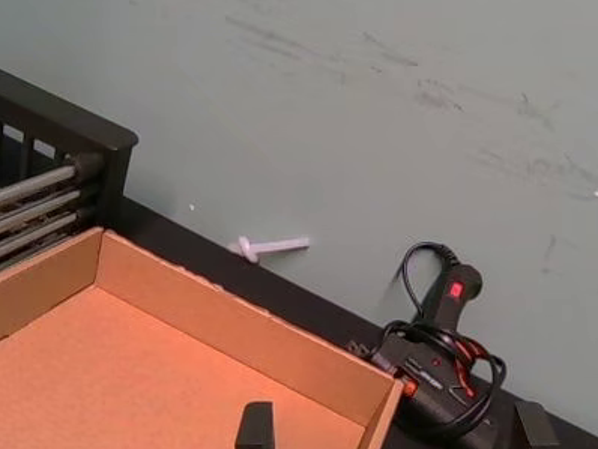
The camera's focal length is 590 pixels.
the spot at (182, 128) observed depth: 46 centimetres
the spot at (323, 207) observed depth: 43 centimetres
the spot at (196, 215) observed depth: 48 centimetres
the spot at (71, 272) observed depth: 35 centimetres
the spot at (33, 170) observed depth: 43 centimetres
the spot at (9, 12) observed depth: 49 centimetres
